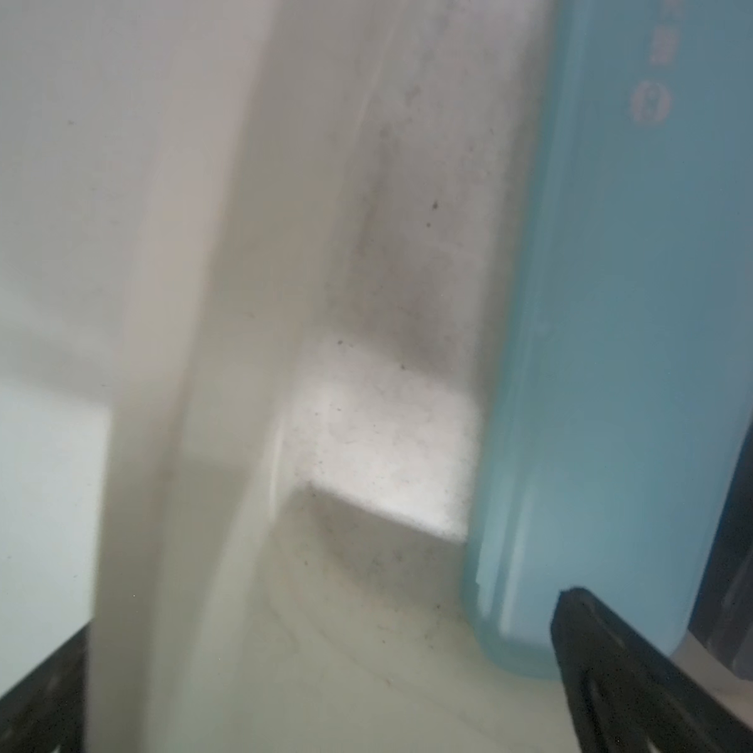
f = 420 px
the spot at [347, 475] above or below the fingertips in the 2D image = above
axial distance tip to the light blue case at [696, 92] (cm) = 7.3
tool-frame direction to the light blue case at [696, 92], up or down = up
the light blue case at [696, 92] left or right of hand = right
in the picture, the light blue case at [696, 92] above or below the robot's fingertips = above
